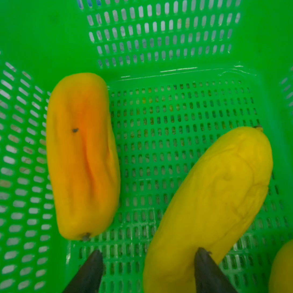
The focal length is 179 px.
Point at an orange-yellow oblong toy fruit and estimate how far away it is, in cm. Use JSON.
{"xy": [81, 156], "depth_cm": 12.4}
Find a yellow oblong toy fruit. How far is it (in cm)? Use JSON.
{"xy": [210, 212], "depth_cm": 9.9}
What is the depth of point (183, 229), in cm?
10.0
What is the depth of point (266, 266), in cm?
13.3
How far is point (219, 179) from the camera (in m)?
0.103
